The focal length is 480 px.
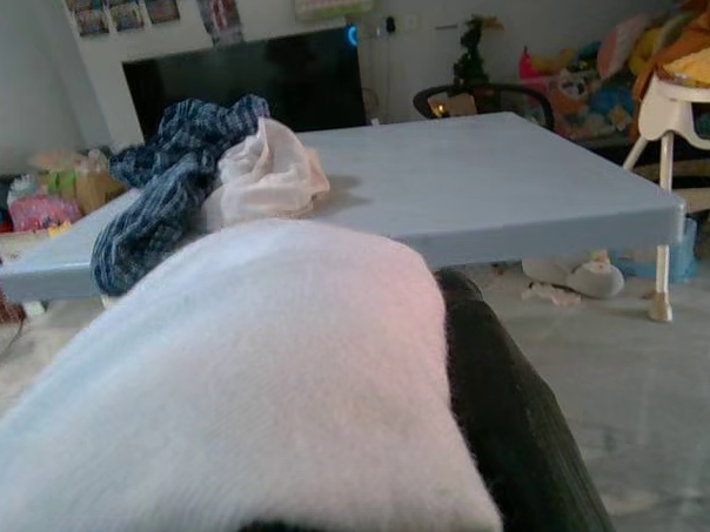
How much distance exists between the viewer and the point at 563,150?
0.75 metres

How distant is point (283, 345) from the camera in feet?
0.23

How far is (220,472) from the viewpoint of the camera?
0.06 meters

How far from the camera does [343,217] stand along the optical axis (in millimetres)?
584

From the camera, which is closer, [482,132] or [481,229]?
[481,229]

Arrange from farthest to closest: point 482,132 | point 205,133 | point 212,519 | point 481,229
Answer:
point 482,132
point 205,133
point 481,229
point 212,519

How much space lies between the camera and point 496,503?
66mm

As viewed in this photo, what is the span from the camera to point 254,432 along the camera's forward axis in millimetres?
63

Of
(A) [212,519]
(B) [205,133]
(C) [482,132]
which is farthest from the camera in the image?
(C) [482,132]

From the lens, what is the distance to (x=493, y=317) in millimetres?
83

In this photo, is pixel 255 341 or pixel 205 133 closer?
pixel 255 341

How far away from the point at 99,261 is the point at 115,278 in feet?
0.09

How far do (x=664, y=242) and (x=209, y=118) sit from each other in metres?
0.59

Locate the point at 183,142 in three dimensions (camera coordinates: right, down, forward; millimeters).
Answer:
(-236, -169, 663)

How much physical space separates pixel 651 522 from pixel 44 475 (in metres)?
1.18

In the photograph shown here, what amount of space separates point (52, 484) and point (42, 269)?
1.933 feet

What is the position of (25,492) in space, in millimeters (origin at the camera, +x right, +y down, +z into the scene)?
(-44, 30, 64)

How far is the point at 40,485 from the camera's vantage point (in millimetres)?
64

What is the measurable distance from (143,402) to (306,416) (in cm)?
2.5

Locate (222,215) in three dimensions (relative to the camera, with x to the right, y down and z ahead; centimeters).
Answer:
(-15.8, -5.9, 57.3)

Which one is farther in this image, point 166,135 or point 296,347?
point 166,135

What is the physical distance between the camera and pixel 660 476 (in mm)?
1039
